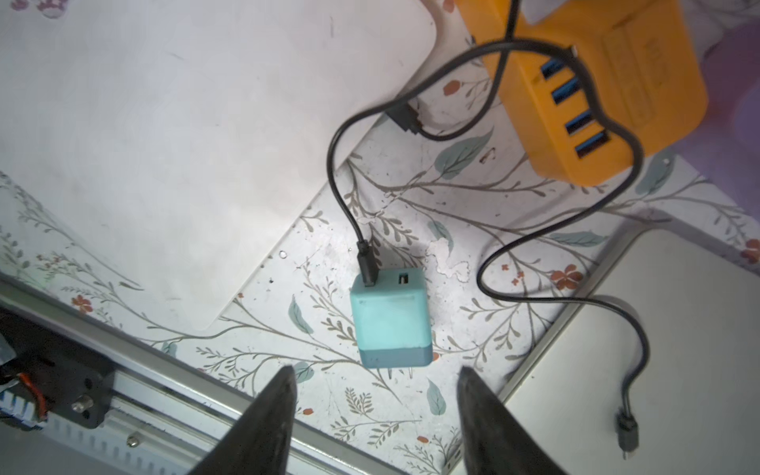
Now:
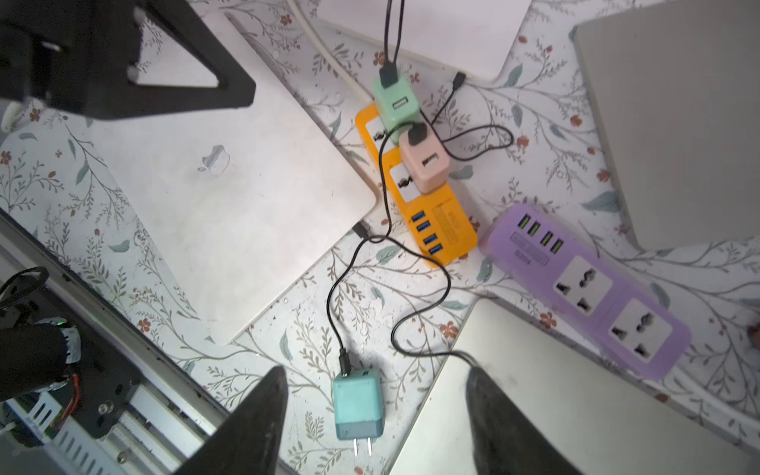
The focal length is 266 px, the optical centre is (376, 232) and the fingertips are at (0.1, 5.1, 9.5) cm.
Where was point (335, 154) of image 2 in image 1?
out of view
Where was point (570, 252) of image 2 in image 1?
out of view
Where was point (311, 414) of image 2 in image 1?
[353, 390]
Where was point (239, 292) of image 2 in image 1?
[199, 254]
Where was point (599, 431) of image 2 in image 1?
out of view
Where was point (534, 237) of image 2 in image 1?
out of view
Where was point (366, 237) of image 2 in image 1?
[415, 128]
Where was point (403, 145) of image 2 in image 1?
out of view
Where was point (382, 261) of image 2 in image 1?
[447, 172]
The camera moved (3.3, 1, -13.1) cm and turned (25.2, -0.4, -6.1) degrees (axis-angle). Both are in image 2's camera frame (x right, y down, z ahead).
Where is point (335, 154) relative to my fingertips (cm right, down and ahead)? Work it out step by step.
Match in image 1: out of view, so can't triangulate
Depth by eye ≈ 27.5 cm
Right of the camera ≈ -4.3 cm
Down from the camera ≈ -7.5 cm
From the fingertips = (right, down, depth) - fingertips = (-4.3, -7.5, 27.5) - (0.1, 5.1, 9.5) = (-4.4, -12.6, 18.0) cm
Would the fingertips close on that exact spot? no
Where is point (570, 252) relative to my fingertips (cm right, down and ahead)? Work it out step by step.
Match in image 1: out of view, so can't triangulate
Depth by eye ≈ 22.1 cm
Right of the camera ≈ 16.2 cm
Down from the camera ≈ 1.5 cm
From the fingertips = (right, down, depth) - fingertips = (16.2, 1.5, 22.1) - (0.1, 5.1, 9.5) = (16.1, -3.6, 12.6) cm
Would the fingertips close on that exact spot? no
